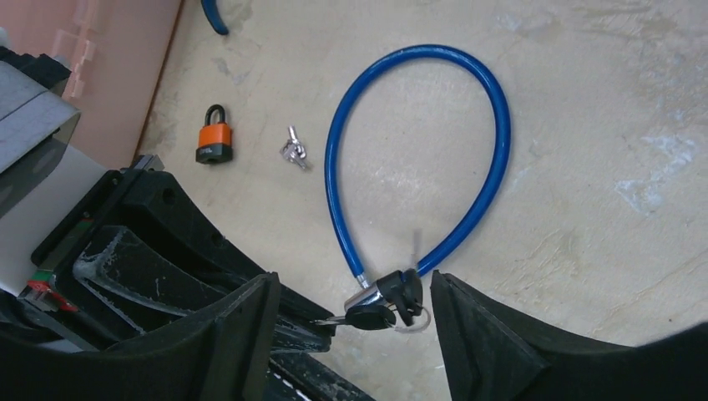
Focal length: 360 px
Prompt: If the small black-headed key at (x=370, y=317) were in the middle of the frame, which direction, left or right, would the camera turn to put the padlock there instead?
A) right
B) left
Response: B

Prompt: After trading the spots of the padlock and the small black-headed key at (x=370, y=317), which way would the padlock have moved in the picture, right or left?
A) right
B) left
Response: A

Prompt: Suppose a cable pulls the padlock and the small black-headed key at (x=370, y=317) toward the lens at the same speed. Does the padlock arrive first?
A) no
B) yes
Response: A

